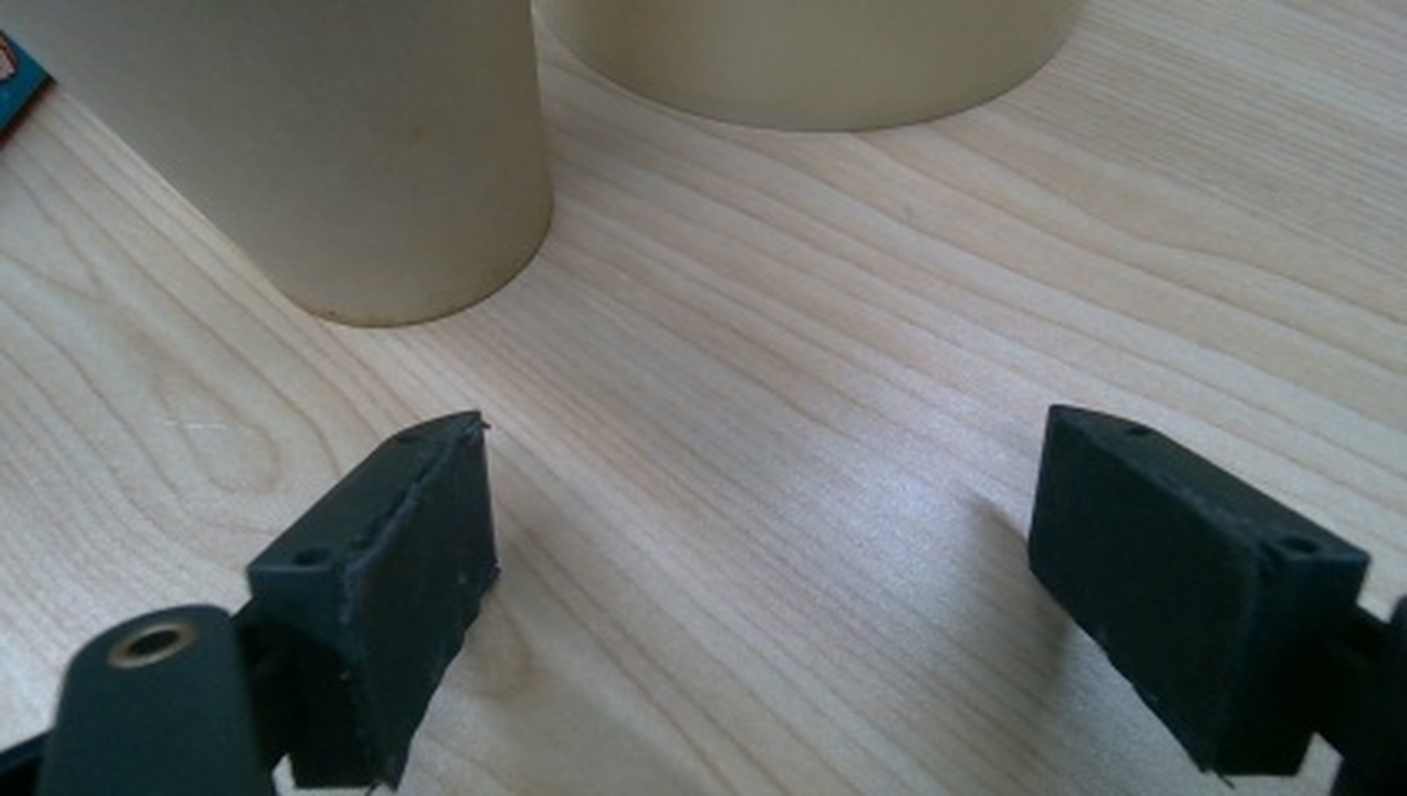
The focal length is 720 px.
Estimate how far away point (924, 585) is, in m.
0.101
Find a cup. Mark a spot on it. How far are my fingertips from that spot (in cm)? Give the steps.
Where the fingertips would meet: at (759, 439), depth: about 11.2 cm
Cup: at (794, 64), depth: about 13.4 cm
Ahead = object depth - fingertip depth = 13.4 - 11.2 = 2.2 cm
Right of the fingertips: about 0.8 cm
Down from the fingertips: about -6.8 cm
Total distance = sqrt(ahead^2 + right^2 + down^2) = sqrt(2.2^2 + 0.8^2 + (-6.8)^2) = 7.2 cm
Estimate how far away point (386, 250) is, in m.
0.105
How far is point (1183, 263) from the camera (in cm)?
12.9
